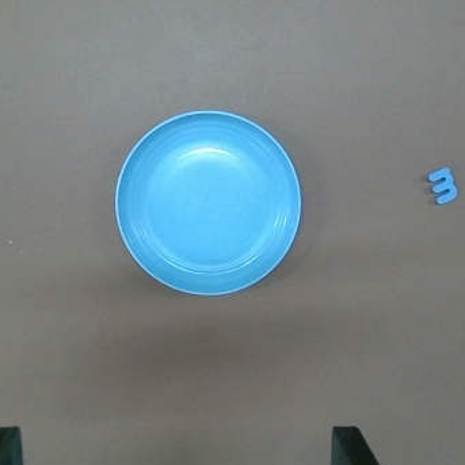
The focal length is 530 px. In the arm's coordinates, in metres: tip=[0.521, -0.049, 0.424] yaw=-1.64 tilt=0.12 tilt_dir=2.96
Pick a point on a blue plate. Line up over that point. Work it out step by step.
Blue plate: pixel (209, 190)
Going straight down, the gripper lands at: (207, 216)
Gap right in the image ≈ 0.003 m
Gap up in the image ≈ 0.028 m
Image right, in the arm's axes = (cos(yaw), sin(yaw)) = (cos(-1.64), sin(-1.64)) = (-0.069, -0.998)
Image up, in the arm's axes = (-sin(yaw), cos(yaw)) = (0.998, -0.069)
Move = gap right * image right + gap up * image up = 0.003 * (-0.069, -0.998) + 0.028 * (0.998, -0.069) = (0.028, -0.005) m
New position = tip + move = (0.521, -0.049) + (0.028, -0.005) = (0.549, -0.054) m
Distance to move = sqrt(0.028^2 + (-0.005)^2) = 0.028 m
Lined up before the move (within 0.02 m)? 0.028 >= 0.02, so no
